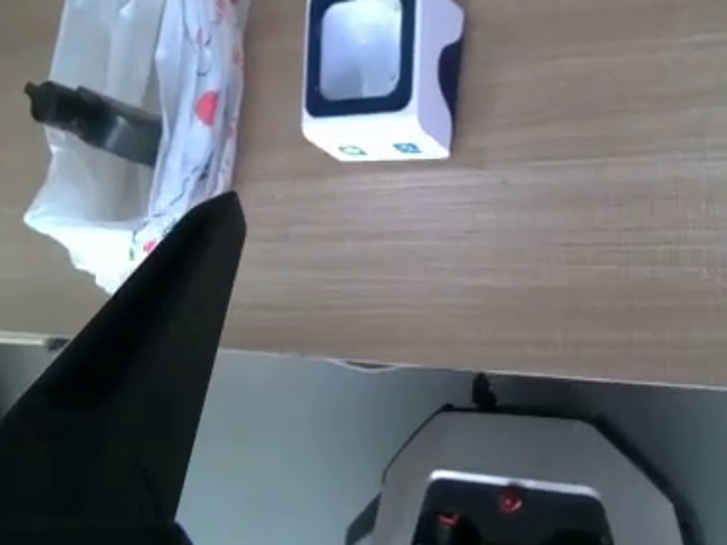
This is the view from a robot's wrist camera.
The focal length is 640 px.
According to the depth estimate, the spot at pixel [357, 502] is 1265 mm from the camera.
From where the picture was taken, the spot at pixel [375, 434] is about 1264 mm away.
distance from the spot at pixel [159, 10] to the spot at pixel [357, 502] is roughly 965 mm
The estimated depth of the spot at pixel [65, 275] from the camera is 662 mm.
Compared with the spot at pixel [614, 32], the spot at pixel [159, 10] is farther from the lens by 225 mm.
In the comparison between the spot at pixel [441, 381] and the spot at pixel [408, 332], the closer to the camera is the spot at pixel [408, 332].
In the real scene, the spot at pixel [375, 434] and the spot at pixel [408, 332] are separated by 862 mm, point to point.
